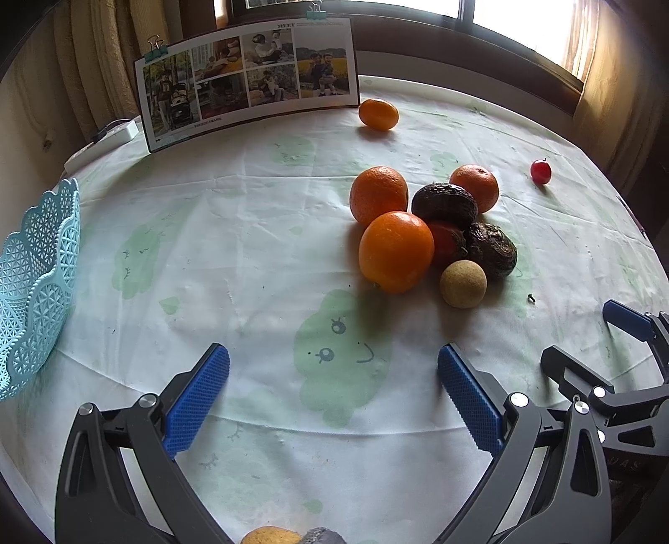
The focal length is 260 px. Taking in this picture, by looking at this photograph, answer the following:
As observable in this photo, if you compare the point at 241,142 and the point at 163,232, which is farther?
the point at 241,142

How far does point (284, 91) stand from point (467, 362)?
13.41 inches

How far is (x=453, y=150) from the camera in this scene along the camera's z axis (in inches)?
9.18

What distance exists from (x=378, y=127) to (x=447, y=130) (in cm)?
9.7

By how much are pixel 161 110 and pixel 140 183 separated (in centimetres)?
11.4

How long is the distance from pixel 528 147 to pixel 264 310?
0.428 metres

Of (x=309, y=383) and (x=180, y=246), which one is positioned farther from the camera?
(x=180, y=246)

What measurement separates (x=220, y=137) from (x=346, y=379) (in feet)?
0.936

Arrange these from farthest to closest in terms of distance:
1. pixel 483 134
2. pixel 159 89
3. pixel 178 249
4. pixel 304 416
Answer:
1. pixel 483 134
2. pixel 159 89
3. pixel 178 249
4. pixel 304 416

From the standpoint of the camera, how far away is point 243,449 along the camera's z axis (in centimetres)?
8.9

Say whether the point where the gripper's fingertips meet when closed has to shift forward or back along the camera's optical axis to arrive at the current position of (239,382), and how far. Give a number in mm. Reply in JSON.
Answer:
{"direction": "back", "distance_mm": 24}

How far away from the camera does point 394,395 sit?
0.104 m

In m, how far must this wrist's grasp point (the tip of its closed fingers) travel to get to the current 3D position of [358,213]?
0.074

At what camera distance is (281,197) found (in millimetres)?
179

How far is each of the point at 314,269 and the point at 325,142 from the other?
0.504 feet

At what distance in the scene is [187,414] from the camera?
69mm

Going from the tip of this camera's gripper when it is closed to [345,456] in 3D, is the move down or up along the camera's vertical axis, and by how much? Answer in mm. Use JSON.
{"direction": "down", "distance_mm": 41}

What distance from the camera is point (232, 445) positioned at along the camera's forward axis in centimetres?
8.9

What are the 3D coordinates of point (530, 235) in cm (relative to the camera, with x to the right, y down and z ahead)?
(16.3, -3.2, 16.3)

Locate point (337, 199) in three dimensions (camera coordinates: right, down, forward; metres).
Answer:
(0.004, -0.053, 0.177)

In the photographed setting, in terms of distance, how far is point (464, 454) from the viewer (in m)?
0.085

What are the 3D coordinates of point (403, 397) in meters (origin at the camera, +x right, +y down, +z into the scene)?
(0.032, 0.055, 0.103)

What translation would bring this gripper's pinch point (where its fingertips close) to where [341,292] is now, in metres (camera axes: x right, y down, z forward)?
(0.005, -0.025, 0.003)

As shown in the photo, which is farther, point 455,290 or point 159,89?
point 159,89

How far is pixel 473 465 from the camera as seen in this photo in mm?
81

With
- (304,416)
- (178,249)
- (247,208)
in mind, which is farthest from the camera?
(247,208)

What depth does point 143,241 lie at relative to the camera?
6.17 inches
